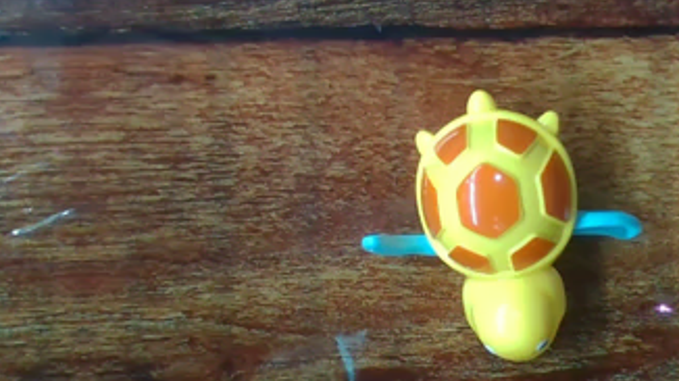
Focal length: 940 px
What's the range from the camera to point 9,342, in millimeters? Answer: The camera is 431 mm from point 9,342.
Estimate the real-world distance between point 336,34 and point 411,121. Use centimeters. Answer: The distance is about 5.2 cm.
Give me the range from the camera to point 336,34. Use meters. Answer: I'd estimate 0.423 m.
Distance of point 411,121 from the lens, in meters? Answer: Around 0.421 m.
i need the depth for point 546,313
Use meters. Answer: The camera is 0.386 m from point 546,313.
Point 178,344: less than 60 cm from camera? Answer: Yes.
